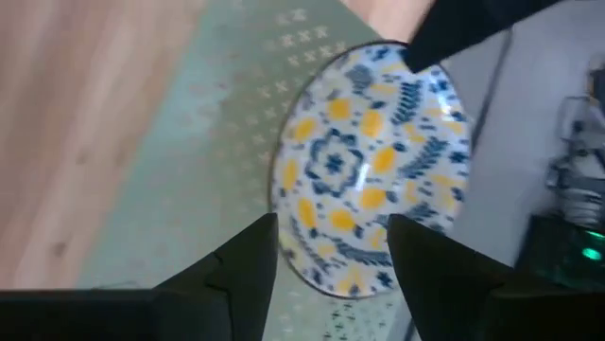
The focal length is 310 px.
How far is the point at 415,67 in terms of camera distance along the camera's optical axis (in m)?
0.129

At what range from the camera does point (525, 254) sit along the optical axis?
6.809ft

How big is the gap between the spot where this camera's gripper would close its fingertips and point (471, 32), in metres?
0.087

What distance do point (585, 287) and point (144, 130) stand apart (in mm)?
2471

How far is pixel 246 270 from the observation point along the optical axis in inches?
2.71

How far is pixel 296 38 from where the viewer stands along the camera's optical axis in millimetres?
311

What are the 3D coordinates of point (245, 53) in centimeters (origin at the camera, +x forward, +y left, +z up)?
(28.9, 5.4, 11.4)

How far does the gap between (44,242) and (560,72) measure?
2.712 m

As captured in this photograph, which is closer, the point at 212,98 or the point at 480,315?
the point at 480,315

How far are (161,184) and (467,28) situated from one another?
0.253 m

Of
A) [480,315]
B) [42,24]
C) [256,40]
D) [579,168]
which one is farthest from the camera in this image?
[579,168]

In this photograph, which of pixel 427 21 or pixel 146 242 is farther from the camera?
pixel 146 242

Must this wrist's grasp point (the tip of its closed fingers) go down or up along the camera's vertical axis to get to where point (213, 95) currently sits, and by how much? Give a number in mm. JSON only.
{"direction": "up", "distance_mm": 91}

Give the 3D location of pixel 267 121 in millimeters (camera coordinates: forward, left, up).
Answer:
(311, 35, 53)

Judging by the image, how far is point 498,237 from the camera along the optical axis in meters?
1.977

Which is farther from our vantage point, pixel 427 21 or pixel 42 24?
pixel 42 24

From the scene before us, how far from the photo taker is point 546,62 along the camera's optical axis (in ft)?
6.362

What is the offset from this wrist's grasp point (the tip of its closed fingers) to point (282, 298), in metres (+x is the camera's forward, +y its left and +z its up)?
(0.236, 0.034, -0.120)

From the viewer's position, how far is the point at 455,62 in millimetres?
1576

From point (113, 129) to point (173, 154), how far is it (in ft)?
0.163

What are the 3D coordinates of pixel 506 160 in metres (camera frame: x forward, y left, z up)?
(1.898, -1.260, 0.087)

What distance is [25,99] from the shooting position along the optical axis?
0.220 metres

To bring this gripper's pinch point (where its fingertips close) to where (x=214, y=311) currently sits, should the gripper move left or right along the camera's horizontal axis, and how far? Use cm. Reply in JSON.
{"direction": "left", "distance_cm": 2.6}

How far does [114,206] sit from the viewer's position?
257 mm

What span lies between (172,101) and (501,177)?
2120 mm

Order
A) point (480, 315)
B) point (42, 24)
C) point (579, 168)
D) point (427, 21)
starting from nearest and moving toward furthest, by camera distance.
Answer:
point (480, 315) < point (427, 21) < point (42, 24) < point (579, 168)

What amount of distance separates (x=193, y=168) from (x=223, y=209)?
0.050 meters
